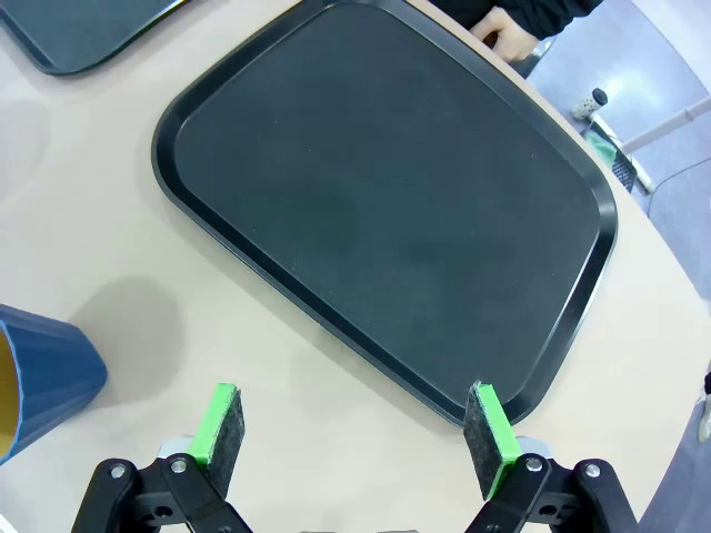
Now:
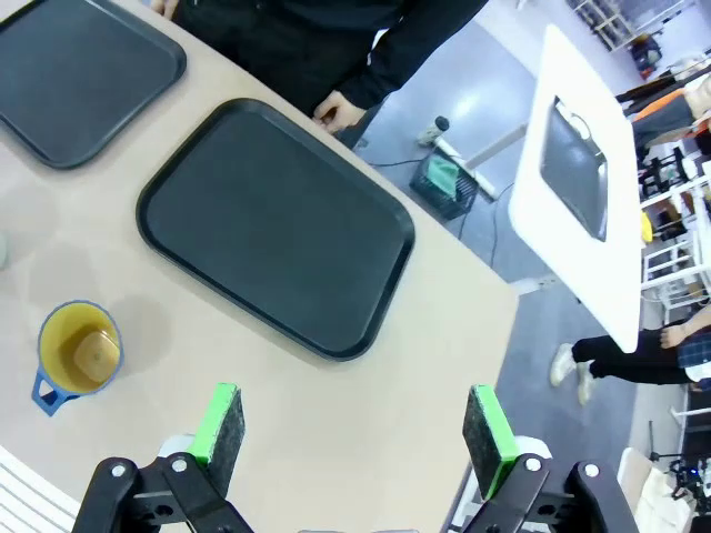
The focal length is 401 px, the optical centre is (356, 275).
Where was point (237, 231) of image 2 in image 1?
[329, 180]
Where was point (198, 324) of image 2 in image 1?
[237, 339]
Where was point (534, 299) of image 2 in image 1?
hidden
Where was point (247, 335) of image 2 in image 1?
[323, 369]
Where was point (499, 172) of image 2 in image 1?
[656, 162]
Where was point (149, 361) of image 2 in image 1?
[146, 390]
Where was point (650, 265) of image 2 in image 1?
out of view
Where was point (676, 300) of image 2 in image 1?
out of view
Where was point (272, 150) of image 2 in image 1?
[403, 58]
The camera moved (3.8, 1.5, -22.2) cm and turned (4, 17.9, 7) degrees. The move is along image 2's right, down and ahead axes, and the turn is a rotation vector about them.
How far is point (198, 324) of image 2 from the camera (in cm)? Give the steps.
Match in image 1: (237, 339)
Lens distortion: too large to triangulate
Depth by eye ~ 43.2 cm
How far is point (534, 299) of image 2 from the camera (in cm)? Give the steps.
Match in image 1: hidden, so can't triangulate
Depth by eye ~ 212.0 cm
